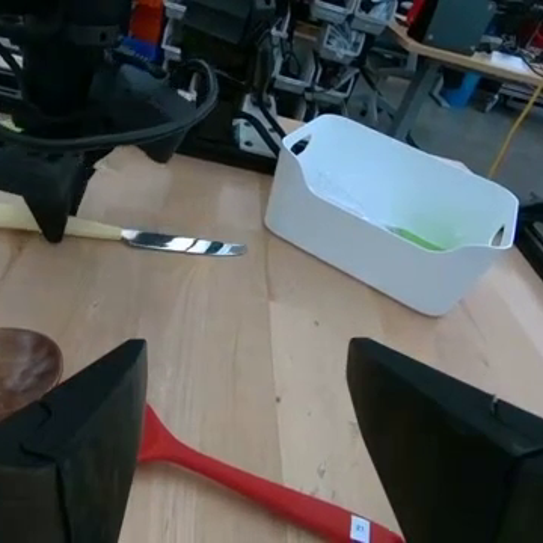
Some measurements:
(1) To hide the part of the white bin at pixel (362,186), which half of the photo should you cover, the right or left?
A) left
B) right
Solution: B) right
(2) Which side of centre would the white bin at pixel (362,186) appear on in a copy of this photo wrongly mirrored left-to-right twice, left or right?
A) right
B) left
Solution: A) right
